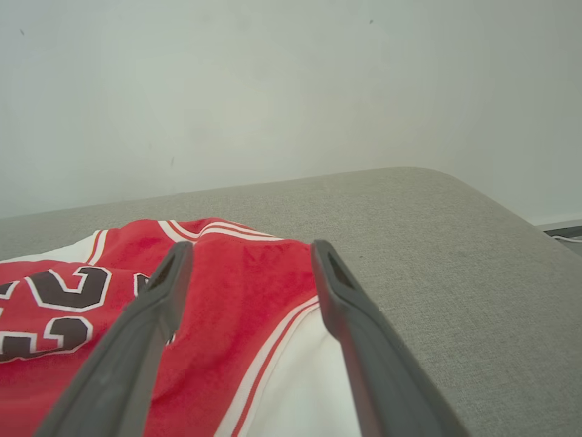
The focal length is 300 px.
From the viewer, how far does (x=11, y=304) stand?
0.164 metres

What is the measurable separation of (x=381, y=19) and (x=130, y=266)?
52.4 cm

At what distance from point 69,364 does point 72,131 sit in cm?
47.7

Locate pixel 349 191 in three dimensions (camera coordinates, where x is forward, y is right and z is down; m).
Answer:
(0.401, 0.076, -0.035)

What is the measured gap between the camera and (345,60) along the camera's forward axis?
0.514 metres

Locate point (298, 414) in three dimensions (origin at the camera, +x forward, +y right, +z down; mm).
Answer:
(165, 4, 108)

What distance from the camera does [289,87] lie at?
0.520m

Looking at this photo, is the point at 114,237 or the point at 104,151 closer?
the point at 114,237

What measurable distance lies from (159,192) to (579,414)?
60.7 centimetres

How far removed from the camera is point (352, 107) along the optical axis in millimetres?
555

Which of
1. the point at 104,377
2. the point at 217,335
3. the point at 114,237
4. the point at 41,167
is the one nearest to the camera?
the point at 104,377

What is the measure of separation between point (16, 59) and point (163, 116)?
0.244m

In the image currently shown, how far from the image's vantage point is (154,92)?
48.5cm

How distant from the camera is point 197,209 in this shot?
37.0 cm

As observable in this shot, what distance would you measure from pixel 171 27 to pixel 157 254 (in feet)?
1.268

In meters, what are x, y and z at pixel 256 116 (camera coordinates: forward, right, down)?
(0.534, -0.063, -0.183)

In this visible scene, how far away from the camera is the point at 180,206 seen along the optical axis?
380 millimetres

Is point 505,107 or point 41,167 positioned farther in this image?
point 505,107

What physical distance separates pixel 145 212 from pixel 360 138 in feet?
1.360

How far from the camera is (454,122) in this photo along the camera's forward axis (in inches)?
23.78

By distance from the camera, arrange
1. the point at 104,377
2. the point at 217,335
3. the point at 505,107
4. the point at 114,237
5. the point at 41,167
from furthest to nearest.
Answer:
the point at 505,107, the point at 41,167, the point at 114,237, the point at 217,335, the point at 104,377

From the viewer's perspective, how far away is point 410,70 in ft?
1.771

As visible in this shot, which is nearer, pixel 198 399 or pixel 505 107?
pixel 198 399
